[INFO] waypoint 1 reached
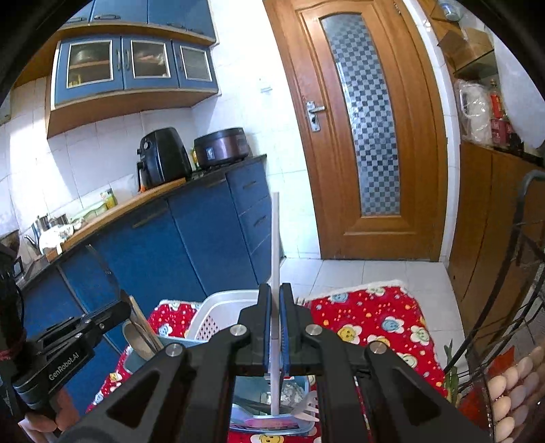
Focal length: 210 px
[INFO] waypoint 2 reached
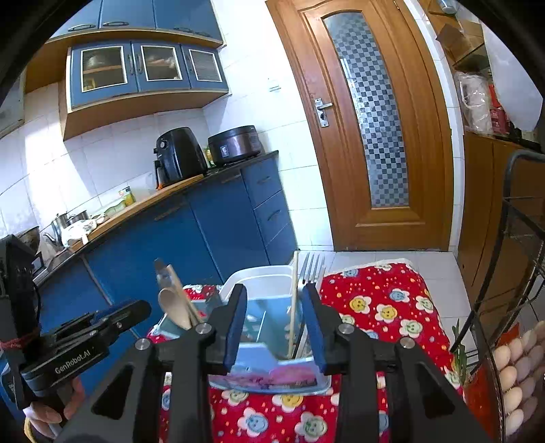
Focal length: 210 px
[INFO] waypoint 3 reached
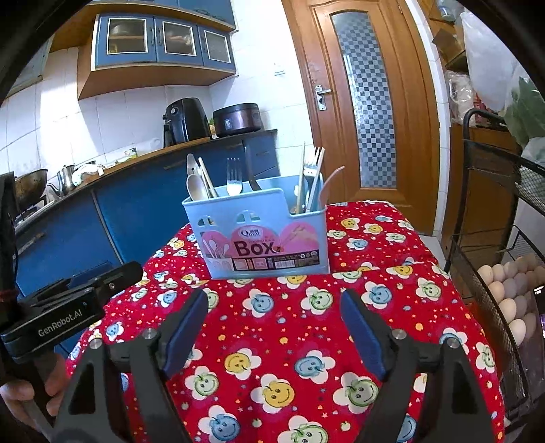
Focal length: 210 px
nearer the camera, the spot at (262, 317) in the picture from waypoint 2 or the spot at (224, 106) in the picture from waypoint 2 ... spot at (262, 317) in the picture from waypoint 2
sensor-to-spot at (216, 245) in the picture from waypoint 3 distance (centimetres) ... 28.7
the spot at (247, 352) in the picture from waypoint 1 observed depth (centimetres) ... 7.2
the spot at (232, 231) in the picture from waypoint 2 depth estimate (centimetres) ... 100.7
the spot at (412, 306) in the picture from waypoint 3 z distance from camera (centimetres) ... 19.4
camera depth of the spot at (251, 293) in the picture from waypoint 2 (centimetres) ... 38.3
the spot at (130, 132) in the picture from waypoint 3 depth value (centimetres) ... 91.0
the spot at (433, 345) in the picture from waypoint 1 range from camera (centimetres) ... 21.8
